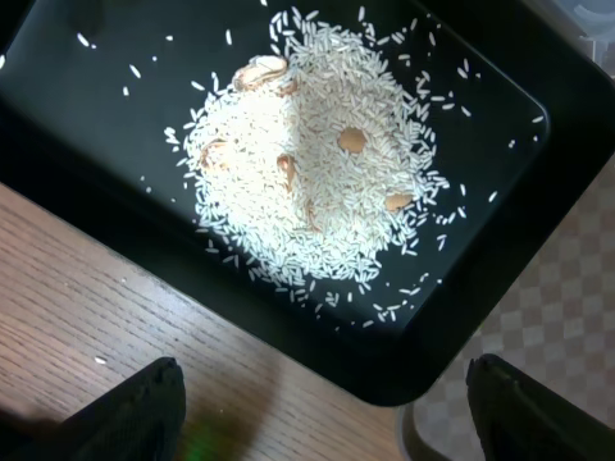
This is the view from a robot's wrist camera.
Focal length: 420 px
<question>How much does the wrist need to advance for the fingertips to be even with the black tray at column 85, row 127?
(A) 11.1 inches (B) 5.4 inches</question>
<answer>B</answer>
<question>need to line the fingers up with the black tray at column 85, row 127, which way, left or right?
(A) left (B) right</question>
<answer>A</answer>
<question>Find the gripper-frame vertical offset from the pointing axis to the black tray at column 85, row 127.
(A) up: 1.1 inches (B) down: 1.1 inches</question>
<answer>A</answer>
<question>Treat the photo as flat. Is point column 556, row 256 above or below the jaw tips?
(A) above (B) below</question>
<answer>A</answer>
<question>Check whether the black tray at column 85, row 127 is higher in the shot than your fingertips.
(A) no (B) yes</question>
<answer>B</answer>
